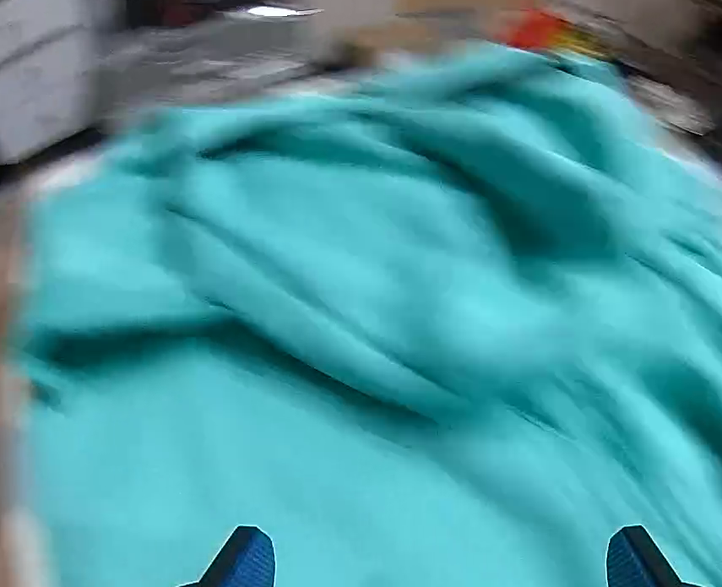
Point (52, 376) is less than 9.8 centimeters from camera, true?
No
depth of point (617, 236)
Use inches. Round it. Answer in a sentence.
The depth of point (617, 236) is 10 inches.
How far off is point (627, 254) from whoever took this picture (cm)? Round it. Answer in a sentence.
Point (627, 254) sits 26 centimeters from the camera.
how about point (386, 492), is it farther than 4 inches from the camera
Yes
